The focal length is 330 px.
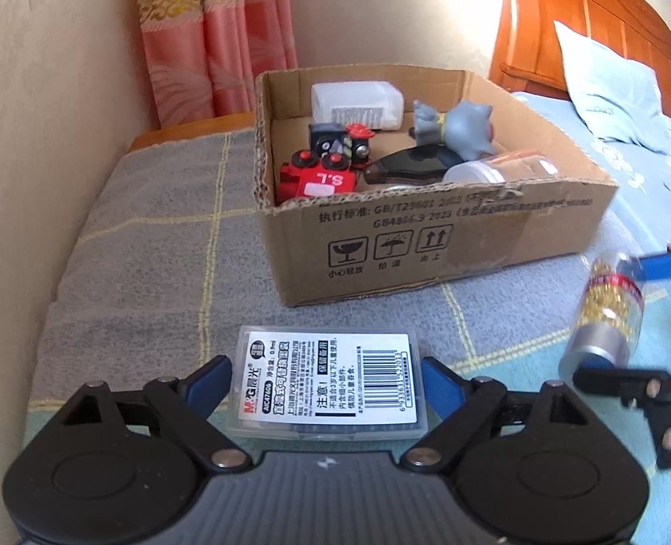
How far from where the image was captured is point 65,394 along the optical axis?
0.147 metres

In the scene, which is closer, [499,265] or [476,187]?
[476,187]

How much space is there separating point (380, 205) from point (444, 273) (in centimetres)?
7.9

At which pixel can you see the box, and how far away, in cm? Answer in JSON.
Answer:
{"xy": [441, 232], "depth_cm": 17.0}

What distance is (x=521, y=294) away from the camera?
0.206 metres

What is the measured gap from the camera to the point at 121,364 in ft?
0.543

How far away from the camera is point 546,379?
165 mm

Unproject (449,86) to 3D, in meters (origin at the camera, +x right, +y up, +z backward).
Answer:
(0.140, 0.228, -0.342)

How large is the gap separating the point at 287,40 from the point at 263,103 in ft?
1.647

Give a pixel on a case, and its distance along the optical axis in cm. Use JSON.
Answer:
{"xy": [327, 378], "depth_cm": 13.8}

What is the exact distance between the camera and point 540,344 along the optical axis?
0.595 ft

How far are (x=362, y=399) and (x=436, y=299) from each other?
0.313 ft

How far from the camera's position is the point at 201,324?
18.7 cm

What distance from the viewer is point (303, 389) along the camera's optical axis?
0.135m

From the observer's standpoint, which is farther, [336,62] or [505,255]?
[336,62]

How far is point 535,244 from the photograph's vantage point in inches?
7.85

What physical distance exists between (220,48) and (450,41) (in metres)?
0.879

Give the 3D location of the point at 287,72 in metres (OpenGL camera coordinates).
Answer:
(-0.048, 0.209, -0.297)
